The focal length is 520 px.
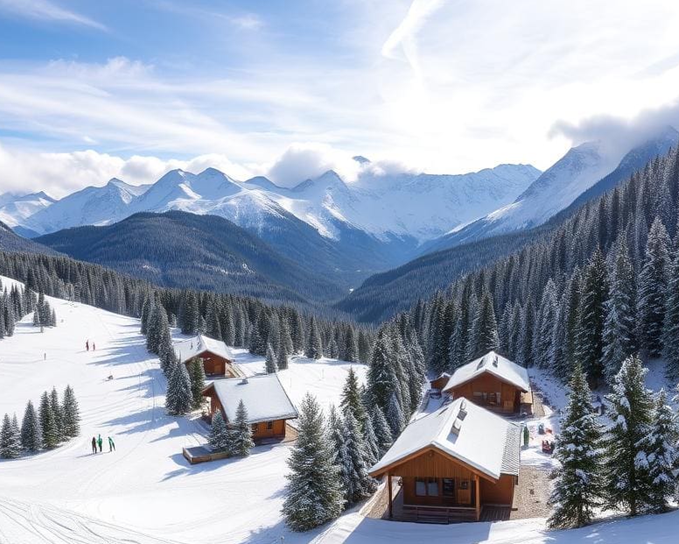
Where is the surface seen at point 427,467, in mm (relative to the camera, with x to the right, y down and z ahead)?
(4805, 10607, 28392)

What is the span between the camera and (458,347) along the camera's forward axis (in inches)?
3010

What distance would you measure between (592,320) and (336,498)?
37481 mm

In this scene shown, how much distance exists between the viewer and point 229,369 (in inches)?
2991

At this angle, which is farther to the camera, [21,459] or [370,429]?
[21,459]

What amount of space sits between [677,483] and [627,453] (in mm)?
2108

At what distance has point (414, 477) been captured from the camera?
2900 centimetres

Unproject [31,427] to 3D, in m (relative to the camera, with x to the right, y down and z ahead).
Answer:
(-28.41, 14.32, 50.32)

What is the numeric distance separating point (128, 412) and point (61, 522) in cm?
3455

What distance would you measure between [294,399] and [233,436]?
16806 mm

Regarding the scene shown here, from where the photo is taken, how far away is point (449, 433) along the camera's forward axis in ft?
95.4

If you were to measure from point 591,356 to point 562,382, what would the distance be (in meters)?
7.72

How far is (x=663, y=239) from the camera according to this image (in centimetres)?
5740

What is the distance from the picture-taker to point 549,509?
27.0 metres

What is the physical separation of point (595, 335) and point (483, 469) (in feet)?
110

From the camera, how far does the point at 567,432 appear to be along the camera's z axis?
22.9m

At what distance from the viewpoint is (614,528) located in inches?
820

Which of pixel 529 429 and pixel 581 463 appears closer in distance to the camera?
pixel 581 463

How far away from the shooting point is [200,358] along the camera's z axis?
228ft

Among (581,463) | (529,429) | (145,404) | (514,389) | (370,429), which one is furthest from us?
(145,404)

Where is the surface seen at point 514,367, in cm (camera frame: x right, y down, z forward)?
(1950, 1065, 5760)

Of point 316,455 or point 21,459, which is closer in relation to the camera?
point 316,455

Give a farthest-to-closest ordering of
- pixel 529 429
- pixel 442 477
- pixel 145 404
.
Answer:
pixel 145 404 → pixel 529 429 → pixel 442 477
